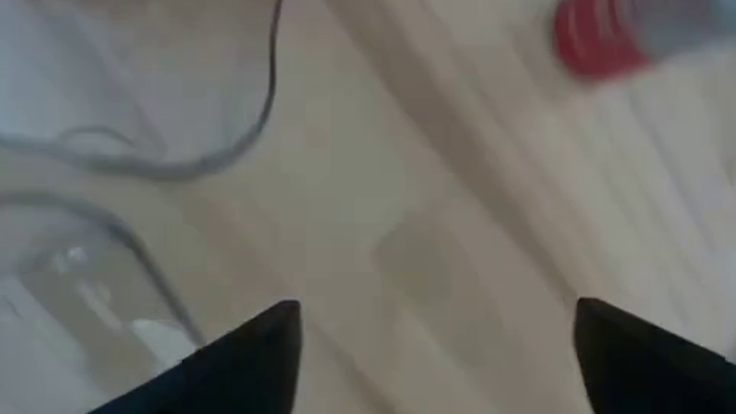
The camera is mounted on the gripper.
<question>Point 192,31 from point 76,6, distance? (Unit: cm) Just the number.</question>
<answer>5.0</answer>
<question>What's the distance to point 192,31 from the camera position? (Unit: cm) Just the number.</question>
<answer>25.1</answer>
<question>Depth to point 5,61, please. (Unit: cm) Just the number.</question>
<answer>22.8</answer>
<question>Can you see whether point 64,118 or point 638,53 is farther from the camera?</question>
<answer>point 638,53</answer>
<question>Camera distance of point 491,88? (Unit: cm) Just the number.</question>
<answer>30.1</answer>
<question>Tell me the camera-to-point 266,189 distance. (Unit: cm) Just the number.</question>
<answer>26.0</answer>
